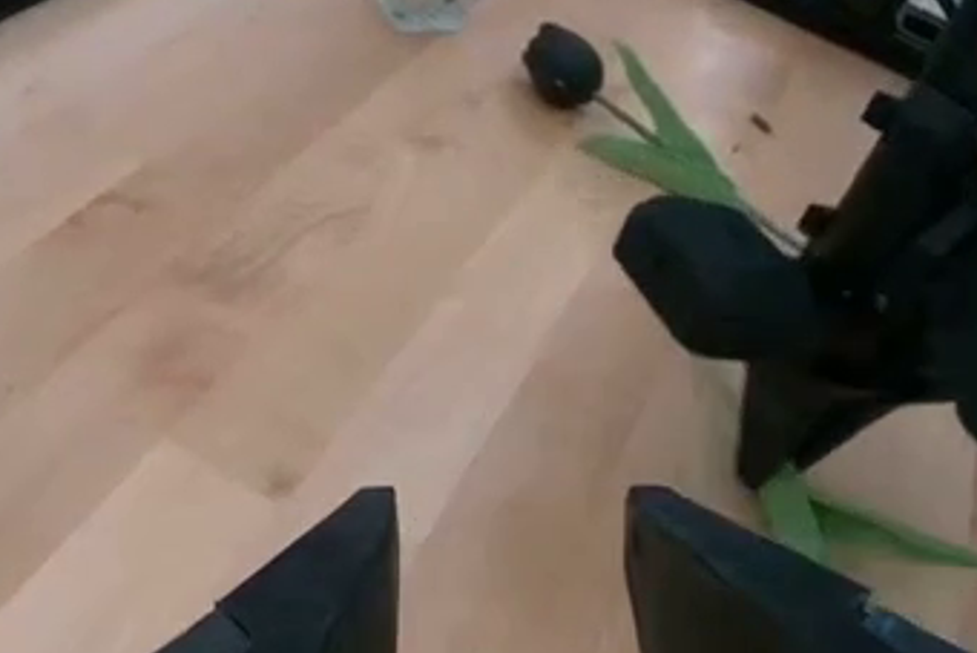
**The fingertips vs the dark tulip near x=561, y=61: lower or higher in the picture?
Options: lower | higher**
lower

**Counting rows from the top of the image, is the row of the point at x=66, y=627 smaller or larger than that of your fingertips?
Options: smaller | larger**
larger

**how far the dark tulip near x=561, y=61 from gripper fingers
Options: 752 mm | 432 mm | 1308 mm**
432 mm

